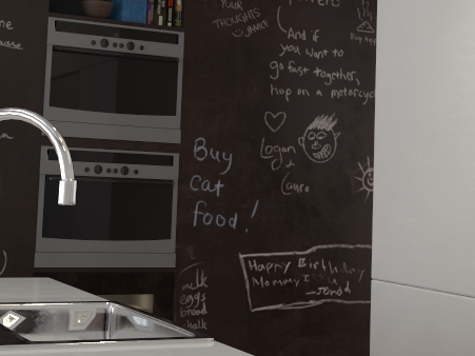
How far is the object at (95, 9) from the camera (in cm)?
379.0
